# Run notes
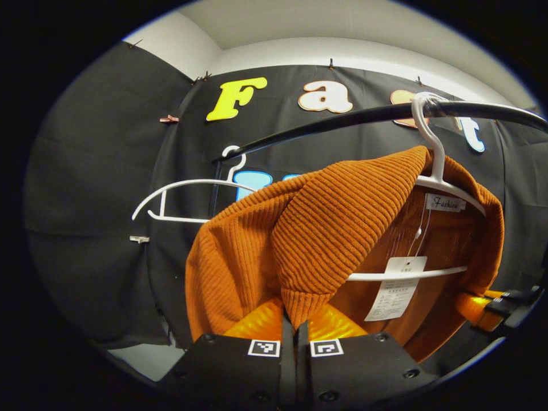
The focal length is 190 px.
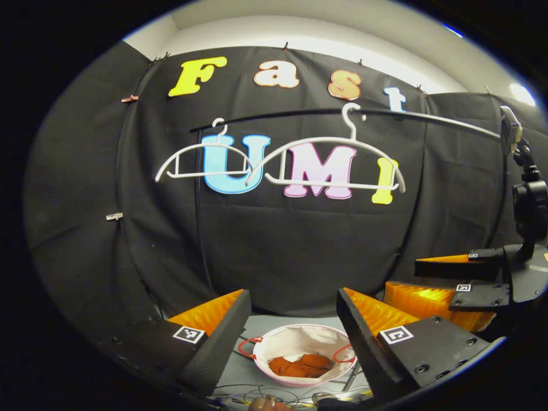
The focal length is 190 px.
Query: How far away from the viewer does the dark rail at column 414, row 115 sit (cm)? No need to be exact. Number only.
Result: 21
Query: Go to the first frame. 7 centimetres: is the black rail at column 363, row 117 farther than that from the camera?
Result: Yes
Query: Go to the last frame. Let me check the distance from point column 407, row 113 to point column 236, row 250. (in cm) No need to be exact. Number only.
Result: 92
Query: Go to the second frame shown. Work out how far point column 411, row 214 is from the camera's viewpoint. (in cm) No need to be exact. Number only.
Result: 88
